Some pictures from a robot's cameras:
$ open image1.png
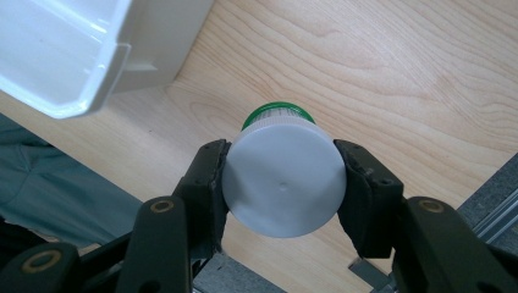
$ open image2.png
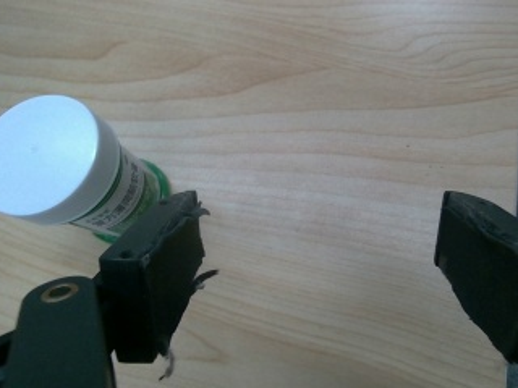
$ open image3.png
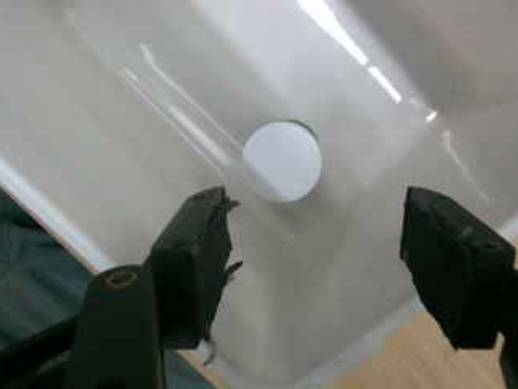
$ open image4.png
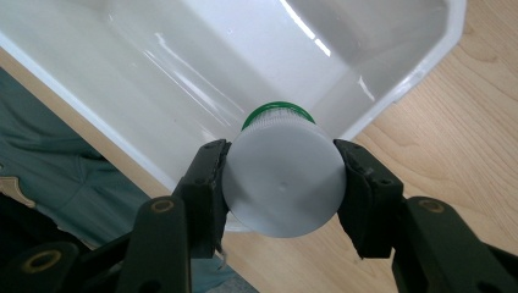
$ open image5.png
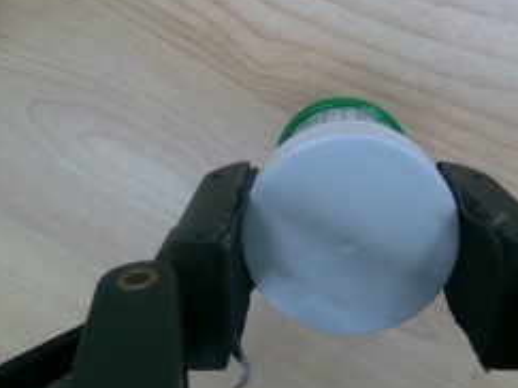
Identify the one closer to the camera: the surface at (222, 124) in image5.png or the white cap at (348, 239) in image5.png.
The white cap at (348, 239) in image5.png
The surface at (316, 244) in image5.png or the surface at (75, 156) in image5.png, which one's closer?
The surface at (316, 244) in image5.png
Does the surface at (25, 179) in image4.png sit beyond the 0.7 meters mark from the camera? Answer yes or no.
No
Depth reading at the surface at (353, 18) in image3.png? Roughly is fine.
0.20 meters
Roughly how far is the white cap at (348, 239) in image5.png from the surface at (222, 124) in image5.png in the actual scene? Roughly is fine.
0.09 meters
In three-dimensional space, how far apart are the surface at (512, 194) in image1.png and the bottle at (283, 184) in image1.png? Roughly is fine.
1.23 meters
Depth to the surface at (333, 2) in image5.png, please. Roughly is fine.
0.14 meters
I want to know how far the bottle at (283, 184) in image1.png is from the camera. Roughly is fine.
0.09 meters
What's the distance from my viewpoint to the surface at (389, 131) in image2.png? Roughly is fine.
0.15 meters
